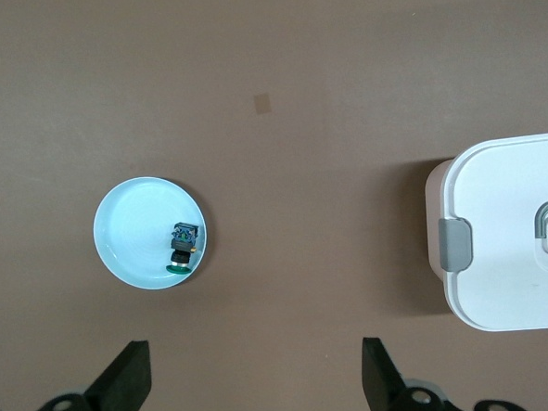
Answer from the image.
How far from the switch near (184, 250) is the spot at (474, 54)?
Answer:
~54.4 centimeters
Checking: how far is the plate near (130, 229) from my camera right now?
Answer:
~59.8 centimeters
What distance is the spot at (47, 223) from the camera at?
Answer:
~60.7 centimeters
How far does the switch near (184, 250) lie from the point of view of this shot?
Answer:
~57.6 centimeters
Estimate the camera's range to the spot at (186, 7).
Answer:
~55.6 centimeters
